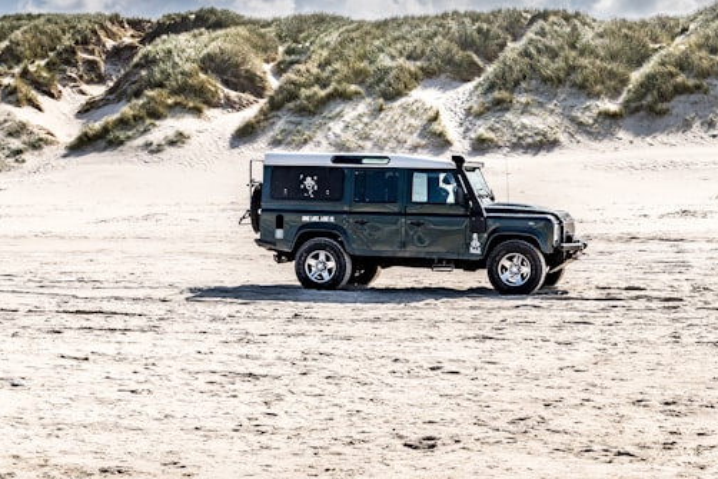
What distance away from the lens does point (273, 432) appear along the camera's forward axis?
871 cm

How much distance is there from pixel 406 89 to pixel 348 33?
788cm

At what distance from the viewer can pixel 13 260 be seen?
21653mm

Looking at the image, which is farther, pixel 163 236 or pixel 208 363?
pixel 163 236

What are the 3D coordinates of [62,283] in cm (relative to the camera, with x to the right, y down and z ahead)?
(-421, 63, 1790)

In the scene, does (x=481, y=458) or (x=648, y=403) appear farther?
(x=648, y=403)

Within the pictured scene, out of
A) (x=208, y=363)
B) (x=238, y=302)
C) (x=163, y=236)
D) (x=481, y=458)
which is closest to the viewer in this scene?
(x=481, y=458)

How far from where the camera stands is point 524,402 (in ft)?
31.1

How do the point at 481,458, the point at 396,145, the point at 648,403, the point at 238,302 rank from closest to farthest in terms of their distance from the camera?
the point at 481,458 → the point at 648,403 → the point at 238,302 → the point at 396,145

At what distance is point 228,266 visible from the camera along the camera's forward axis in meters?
20.4

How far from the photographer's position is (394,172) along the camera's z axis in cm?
1683

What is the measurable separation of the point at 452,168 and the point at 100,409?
819cm

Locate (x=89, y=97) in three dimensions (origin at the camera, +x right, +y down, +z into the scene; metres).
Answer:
(-10.63, -5.62, 49.64)

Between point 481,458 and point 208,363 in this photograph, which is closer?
point 481,458

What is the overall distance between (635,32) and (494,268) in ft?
103

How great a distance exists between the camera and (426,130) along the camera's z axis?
1557 inches

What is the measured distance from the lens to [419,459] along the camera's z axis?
25.9 feet

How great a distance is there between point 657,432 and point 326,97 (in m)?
34.7

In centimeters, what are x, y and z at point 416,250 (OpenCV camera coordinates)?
(80, 16, 1674)

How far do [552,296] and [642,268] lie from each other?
3.38 meters

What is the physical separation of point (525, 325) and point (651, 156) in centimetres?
2312

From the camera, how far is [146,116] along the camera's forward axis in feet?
141

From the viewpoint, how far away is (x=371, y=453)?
807cm
